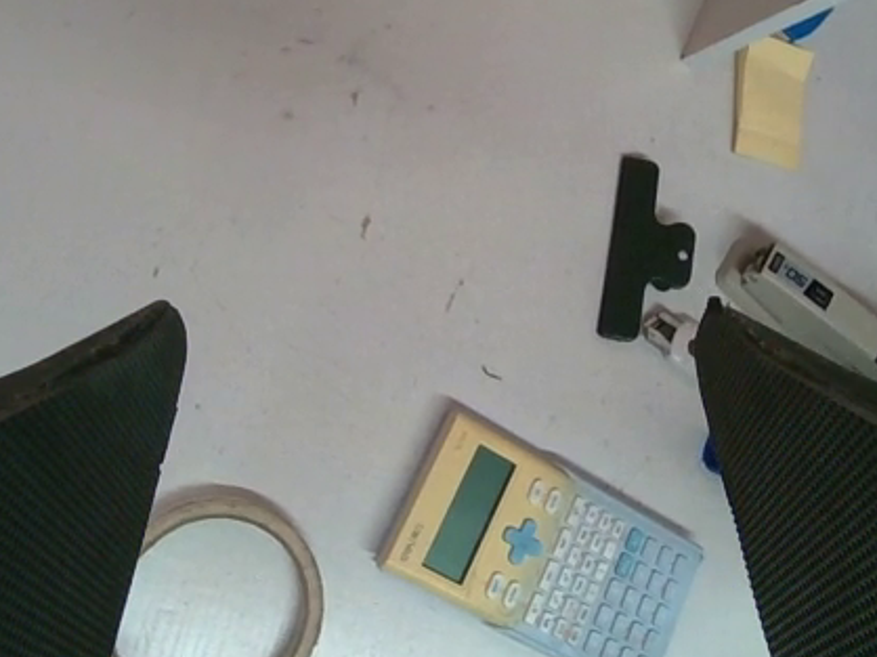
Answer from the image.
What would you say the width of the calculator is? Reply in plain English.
Close to 8.0 centimetres.
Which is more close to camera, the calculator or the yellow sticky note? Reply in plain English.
It's the calculator.
